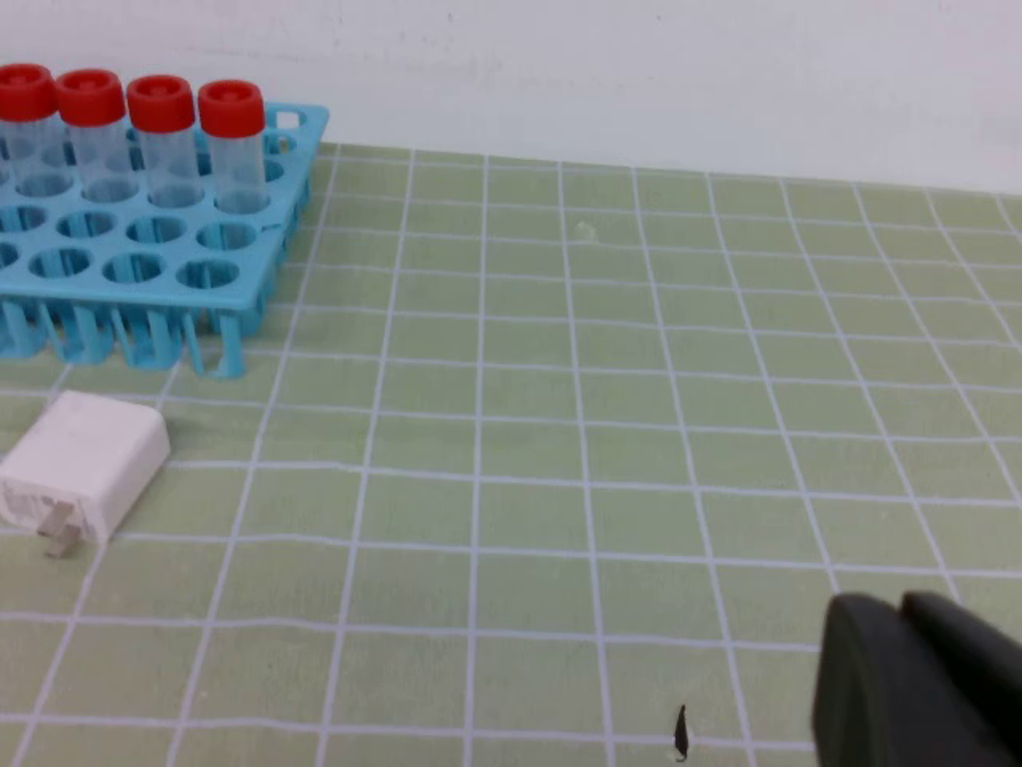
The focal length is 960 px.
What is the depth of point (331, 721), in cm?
33.7
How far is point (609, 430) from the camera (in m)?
0.462
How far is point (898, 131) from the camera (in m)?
0.659
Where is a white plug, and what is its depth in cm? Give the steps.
Position in the image: (90, 464)
Edge pixels: (32, 531), (126, 401)
Size in the image = sqrt((126 - 32)**2 + (531 - 401)**2) = 160 px
Physical size ~ 6.3 cm
Distance from the camera = focal length * physical size / size in the image = 960 * 6.3 / 160 = 37.8 cm
